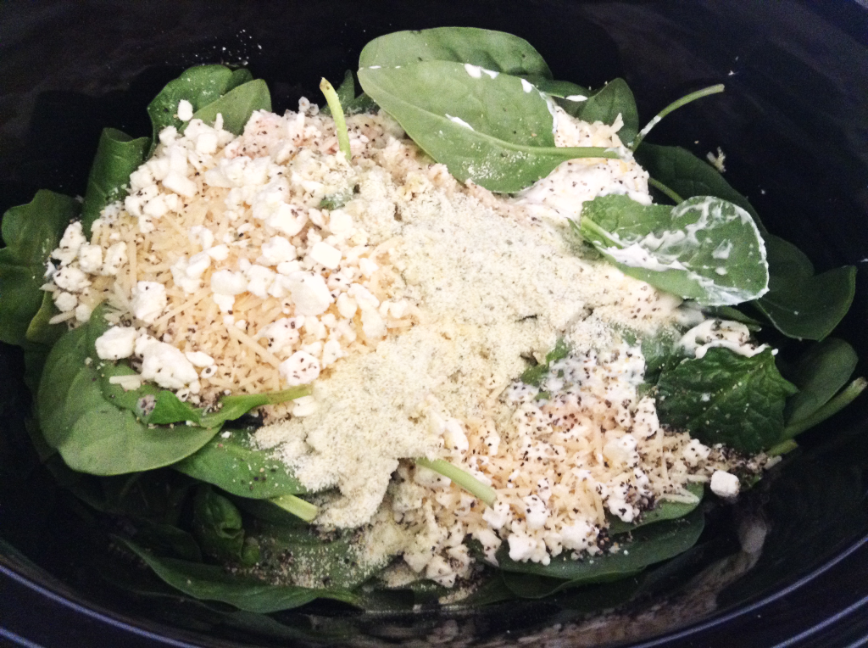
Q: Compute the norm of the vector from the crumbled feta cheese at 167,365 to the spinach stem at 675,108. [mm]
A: About 187mm.
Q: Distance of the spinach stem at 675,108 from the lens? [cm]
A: It's roughly 32.2cm from the lens.
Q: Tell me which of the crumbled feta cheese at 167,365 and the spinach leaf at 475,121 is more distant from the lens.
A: The farther one is the spinach leaf.
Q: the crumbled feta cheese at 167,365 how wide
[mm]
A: 11mm, roughly.
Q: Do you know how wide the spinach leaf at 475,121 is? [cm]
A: My estimate is 3.4cm.
